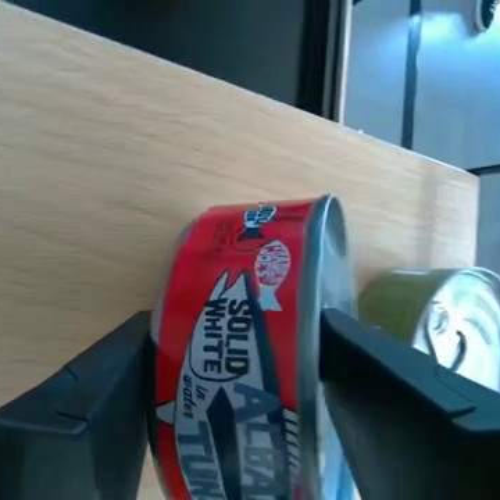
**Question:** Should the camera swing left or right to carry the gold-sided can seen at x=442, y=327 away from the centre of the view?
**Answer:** left

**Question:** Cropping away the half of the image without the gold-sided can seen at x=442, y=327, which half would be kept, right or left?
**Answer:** right

